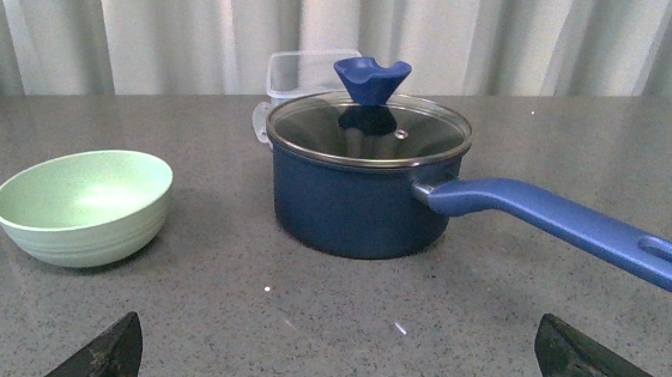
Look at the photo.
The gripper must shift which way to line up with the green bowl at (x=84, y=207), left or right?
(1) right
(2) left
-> (2) left
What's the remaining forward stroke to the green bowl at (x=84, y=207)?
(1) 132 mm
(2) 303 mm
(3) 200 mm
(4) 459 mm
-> (2) 303 mm
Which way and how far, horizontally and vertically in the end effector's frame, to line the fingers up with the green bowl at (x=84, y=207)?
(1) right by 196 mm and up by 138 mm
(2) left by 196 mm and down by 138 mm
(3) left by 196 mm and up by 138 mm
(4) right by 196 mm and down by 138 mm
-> (2) left by 196 mm and down by 138 mm
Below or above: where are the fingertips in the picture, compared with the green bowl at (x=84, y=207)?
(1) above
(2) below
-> (2) below
